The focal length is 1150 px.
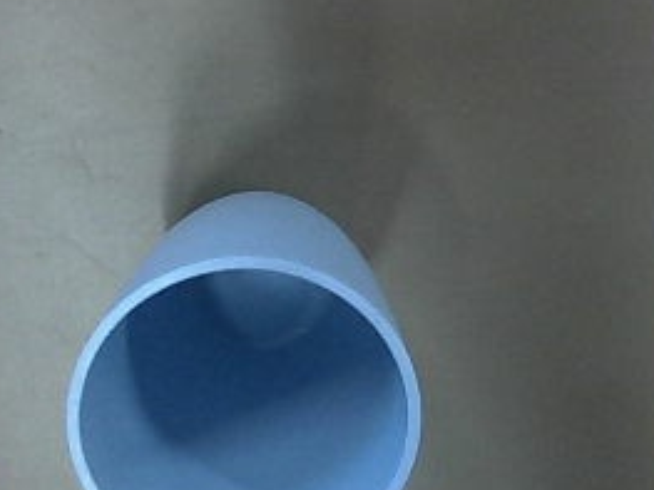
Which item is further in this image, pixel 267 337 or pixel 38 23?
pixel 267 337

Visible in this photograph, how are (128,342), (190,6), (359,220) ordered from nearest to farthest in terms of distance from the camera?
(128,342), (190,6), (359,220)

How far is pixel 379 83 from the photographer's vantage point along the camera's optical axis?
33.9cm

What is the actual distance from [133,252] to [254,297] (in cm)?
4.0

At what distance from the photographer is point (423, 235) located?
1.162 feet

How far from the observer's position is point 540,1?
33.3 centimetres

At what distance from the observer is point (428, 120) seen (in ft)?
1.12

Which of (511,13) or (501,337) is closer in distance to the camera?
(511,13)

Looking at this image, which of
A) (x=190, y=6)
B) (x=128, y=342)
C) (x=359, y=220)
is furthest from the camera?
(x=359, y=220)

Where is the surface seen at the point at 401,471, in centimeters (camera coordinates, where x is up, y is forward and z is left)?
(-5.1, 26.2, -1.7)

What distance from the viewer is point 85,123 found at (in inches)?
13.38

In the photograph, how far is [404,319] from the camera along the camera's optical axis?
0.36m

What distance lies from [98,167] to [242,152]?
43 mm

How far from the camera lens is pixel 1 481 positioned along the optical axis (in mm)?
376

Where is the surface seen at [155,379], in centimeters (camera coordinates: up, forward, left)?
(-3.7, 31.6, 4.7)

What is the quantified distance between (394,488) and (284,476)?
0.05m

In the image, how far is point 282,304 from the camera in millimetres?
357

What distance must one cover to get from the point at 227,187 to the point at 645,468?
16.7cm

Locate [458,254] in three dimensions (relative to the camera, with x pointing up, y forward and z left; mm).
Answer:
(-3, 357, -41)

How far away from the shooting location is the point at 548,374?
0.37m

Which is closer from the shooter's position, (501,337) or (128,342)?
(128,342)

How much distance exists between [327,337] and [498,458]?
76 millimetres

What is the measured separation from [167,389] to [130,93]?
8.7 centimetres
